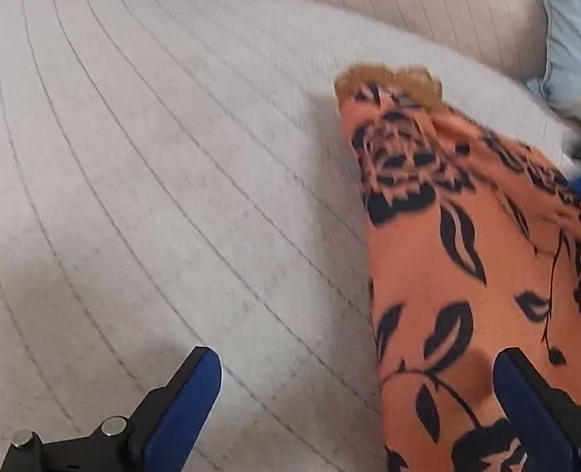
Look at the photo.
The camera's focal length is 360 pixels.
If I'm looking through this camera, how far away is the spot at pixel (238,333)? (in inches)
I'd say 6.2 in.
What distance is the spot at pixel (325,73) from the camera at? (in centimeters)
Around 29.2 cm.
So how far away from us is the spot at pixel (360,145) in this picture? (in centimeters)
Its depth is about 18.7 cm.
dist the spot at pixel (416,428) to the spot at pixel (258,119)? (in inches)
~8.1 in
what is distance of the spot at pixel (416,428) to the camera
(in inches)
I'd say 4.4 in.
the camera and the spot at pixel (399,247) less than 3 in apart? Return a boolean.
false
